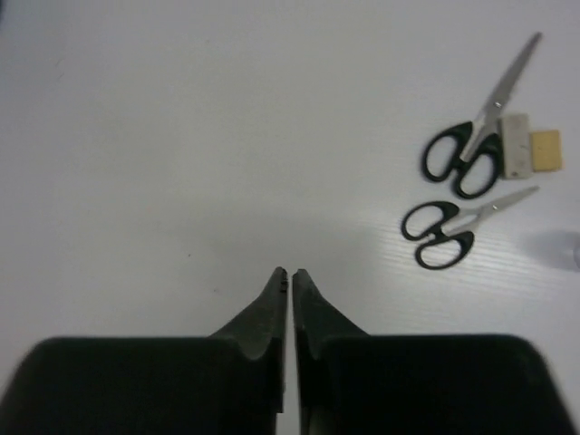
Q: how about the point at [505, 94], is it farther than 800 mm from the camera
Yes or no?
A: no
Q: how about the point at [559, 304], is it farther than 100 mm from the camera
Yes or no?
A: yes
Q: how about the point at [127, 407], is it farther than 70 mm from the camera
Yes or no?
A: no
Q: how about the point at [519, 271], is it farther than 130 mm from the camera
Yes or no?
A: yes
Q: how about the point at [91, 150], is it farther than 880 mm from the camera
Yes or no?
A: no
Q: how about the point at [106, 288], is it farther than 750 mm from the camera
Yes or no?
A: no
